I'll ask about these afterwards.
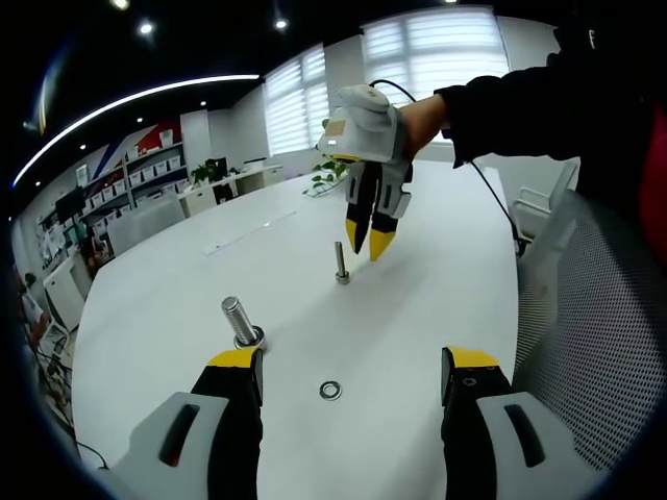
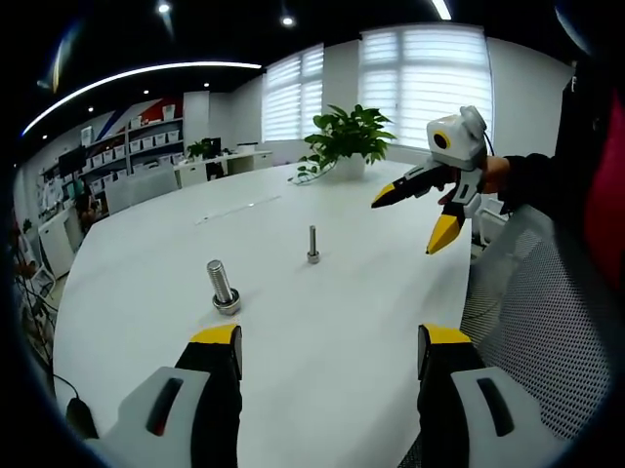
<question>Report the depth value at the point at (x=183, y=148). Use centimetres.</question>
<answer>Approx. 382.9 cm</answer>
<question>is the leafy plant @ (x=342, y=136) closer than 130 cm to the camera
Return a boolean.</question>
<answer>True</answer>
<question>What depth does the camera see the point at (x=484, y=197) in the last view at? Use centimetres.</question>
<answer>Approx. 169.9 cm</answer>
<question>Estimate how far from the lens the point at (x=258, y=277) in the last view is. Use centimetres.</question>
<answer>Approx. 29.1 cm</answer>
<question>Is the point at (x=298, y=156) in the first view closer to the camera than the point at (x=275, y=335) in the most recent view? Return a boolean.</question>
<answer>False</answer>
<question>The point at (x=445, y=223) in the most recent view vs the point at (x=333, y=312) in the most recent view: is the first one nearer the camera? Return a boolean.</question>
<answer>True</answer>
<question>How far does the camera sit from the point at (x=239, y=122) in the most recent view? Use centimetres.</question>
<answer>Approx. 443.4 cm</answer>
